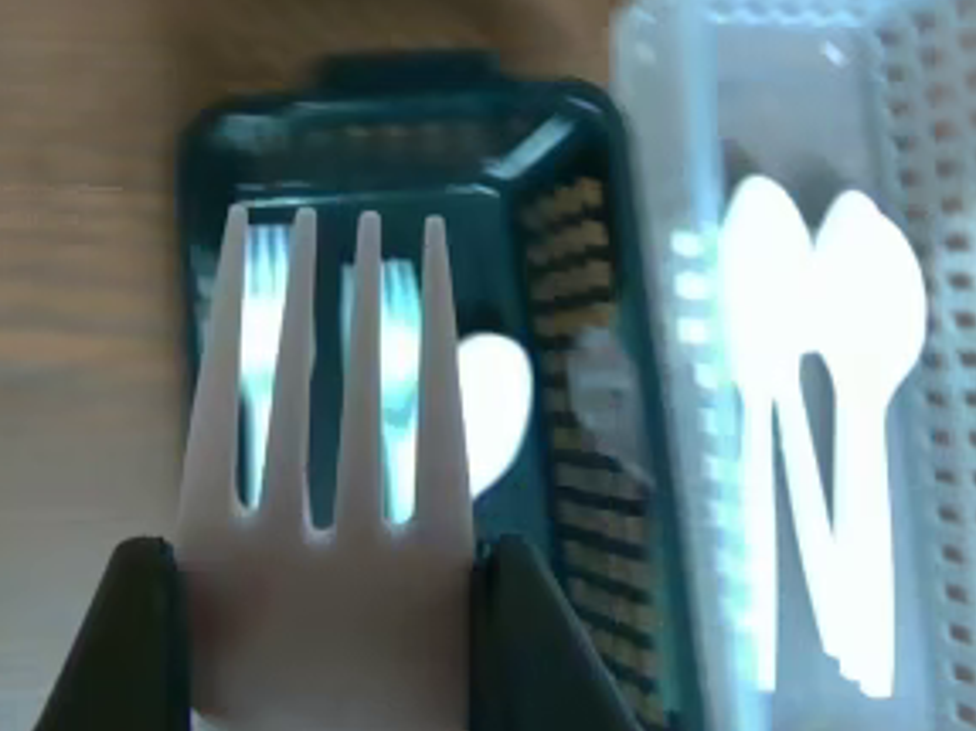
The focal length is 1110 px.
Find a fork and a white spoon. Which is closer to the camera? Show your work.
Fork: pixel (328, 606), depth ≈ 8.8 cm
White spoon: pixel (872, 307), depth ≈ 38.3 cm
Compare the depths: 8.8 < 38.3
Answer: fork
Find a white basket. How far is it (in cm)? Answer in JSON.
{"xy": [841, 39], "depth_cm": 42.0}
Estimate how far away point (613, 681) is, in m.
0.068
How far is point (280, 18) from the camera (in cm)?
38.8
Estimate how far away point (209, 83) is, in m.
0.380
